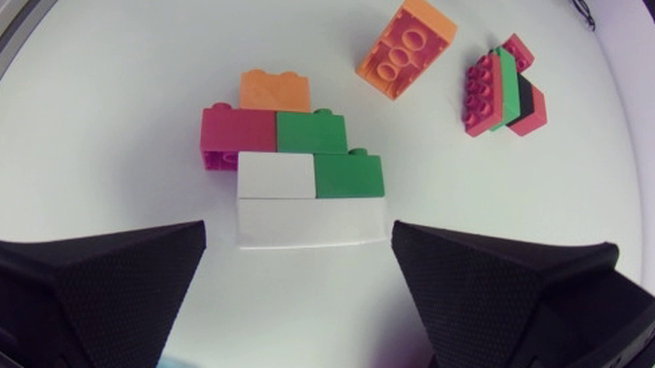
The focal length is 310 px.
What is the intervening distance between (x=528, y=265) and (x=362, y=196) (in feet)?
0.28

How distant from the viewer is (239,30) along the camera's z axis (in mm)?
166

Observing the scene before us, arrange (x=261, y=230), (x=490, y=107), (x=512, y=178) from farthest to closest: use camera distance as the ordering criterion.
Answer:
(x=512, y=178)
(x=490, y=107)
(x=261, y=230)

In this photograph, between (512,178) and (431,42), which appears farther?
(512,178)

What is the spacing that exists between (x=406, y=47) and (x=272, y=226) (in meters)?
0.12

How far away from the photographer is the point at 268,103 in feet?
0.42

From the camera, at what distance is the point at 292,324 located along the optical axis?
0.453ft

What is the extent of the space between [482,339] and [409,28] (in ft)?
0.46

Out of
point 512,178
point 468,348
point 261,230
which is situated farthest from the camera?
point 512,178

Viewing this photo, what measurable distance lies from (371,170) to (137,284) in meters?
0.10

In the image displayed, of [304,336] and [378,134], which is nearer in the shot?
[304,336]

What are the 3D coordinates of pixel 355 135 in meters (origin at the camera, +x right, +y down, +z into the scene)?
(0.016, -0.027, 0.173)

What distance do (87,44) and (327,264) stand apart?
0.643ft

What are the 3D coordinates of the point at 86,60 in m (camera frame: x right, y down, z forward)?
(-0.146, -0.071, 0.130)

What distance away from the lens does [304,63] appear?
0.17 metres

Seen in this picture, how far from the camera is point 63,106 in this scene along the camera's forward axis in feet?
0.40

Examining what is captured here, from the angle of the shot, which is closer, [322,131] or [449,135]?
[322,131]

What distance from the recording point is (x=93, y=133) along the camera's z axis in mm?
125

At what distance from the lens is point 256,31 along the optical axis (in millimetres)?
170

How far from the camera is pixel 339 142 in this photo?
5.20 inches

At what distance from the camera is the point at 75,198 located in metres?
0.12

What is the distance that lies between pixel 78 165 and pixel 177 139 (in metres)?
0.06

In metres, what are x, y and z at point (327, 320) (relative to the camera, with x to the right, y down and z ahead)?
(0.001, 0.069, 0.144)
